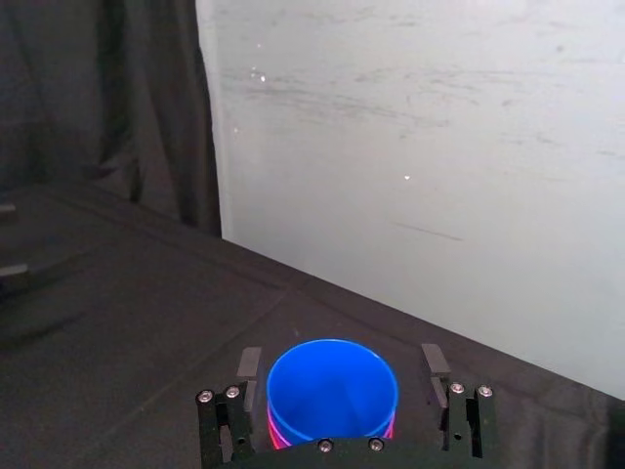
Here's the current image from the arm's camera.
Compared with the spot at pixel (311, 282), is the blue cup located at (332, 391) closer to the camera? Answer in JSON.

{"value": true}

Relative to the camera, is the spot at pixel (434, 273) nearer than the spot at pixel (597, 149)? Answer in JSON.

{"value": false}

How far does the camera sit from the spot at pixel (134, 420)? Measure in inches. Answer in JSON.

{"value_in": 11.2}

